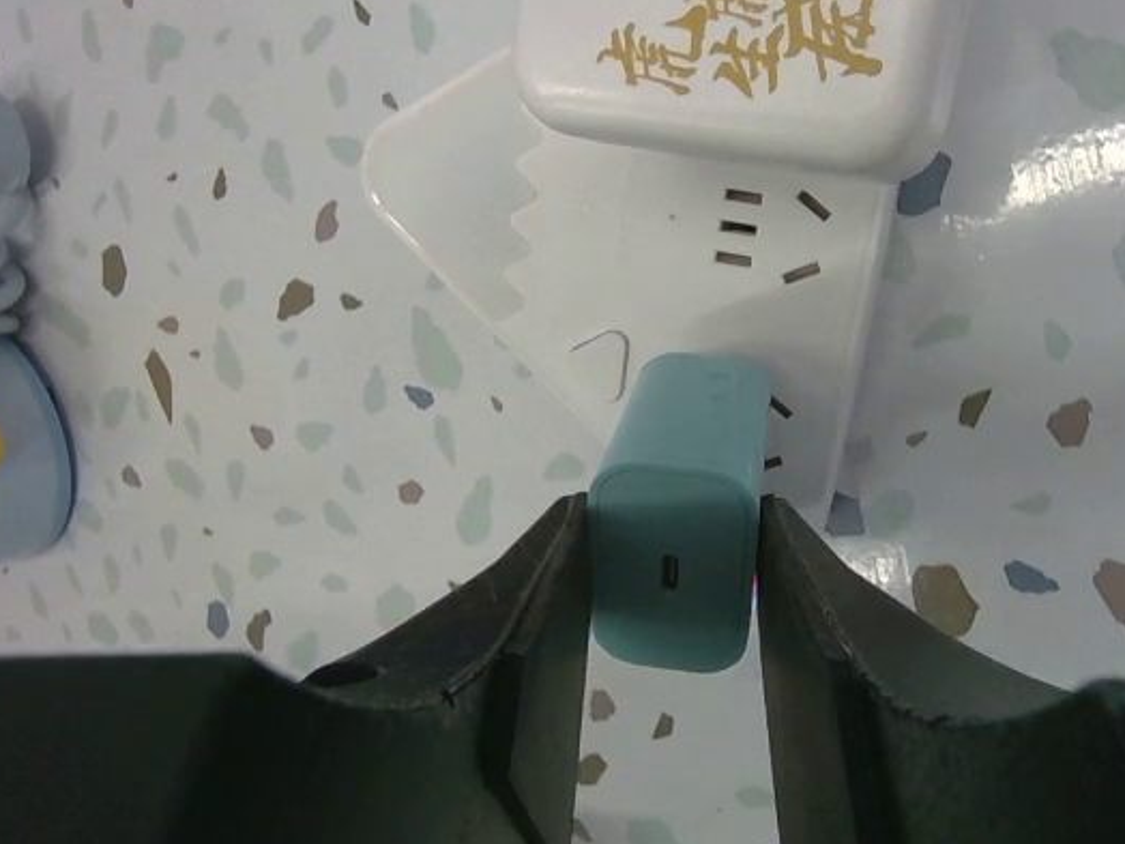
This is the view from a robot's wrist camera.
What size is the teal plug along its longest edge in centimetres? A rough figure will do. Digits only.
6
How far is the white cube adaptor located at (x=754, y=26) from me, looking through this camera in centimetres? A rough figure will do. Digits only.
11
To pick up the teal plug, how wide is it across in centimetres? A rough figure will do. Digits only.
3
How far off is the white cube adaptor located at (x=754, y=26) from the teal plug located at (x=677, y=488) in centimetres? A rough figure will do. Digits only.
7
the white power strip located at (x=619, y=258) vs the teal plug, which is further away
white power strip
